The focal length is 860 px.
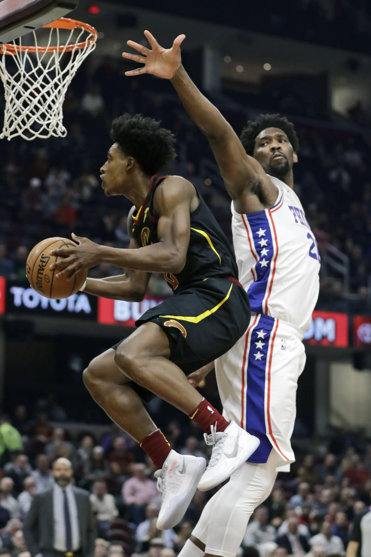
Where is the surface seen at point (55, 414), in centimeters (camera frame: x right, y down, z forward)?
(-235, 246, 1552)

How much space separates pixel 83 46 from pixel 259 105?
1826 centimetres

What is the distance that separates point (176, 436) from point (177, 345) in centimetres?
1064

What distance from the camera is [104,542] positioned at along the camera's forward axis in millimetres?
9016

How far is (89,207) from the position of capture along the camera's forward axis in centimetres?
1675

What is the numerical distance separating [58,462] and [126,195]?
437cm

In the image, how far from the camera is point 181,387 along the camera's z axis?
410 cm

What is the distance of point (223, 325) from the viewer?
168 inches

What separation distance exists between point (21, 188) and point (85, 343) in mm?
3675

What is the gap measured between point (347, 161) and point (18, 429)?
12735 mm

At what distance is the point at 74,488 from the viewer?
845cm

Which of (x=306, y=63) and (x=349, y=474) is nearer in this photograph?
(x=349, y=474)

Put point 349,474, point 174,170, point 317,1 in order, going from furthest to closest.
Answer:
point 317,1
point 174,170
point 349,474

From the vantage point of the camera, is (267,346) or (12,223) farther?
(12,223)

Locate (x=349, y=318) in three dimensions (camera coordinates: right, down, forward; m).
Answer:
(3.31, 0.81, 17.31)

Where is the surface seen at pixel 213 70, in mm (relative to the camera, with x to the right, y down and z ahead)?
(765, -5662, 23469)

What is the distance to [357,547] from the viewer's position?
24.9 feet

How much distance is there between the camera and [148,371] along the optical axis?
4023 millimetres

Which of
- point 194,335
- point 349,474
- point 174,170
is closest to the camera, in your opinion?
point 194,335

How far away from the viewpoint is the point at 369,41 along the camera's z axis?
24.5 m

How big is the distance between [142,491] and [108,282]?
24.4 feet

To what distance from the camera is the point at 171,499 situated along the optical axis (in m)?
4.08

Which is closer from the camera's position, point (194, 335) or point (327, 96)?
point (194, 335)
